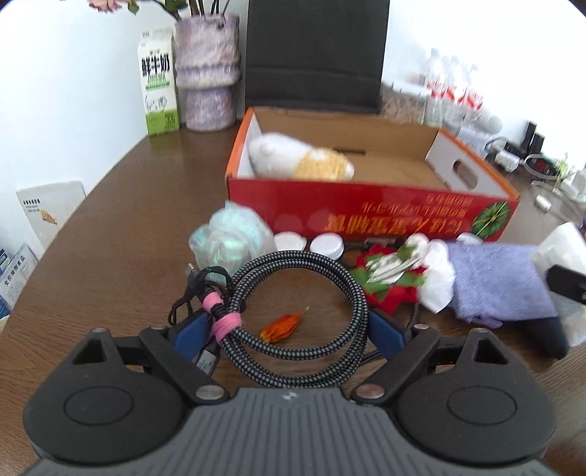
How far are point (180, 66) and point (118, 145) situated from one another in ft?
1.136

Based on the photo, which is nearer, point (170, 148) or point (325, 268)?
point (325, 268)

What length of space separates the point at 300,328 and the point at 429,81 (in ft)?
1.928

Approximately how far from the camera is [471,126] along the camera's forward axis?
53.9 centimetres

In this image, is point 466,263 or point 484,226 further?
point 484,226

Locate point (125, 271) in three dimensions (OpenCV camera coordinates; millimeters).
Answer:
(-159, 26, 229)

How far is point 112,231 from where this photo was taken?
0.888 ft

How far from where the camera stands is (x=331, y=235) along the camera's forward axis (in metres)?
0.255

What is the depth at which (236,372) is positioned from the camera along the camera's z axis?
16.9cm

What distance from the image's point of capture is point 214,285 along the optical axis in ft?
0.500

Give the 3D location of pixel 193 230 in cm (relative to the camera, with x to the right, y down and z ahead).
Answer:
(-10.3, -1.6, 27.7)

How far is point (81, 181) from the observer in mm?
674

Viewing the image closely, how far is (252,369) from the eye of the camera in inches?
4.73

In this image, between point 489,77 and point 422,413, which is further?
point 489,77

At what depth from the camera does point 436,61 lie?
1.477 feet

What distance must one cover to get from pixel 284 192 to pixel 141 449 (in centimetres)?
20.5

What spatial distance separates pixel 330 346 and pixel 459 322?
150 mm
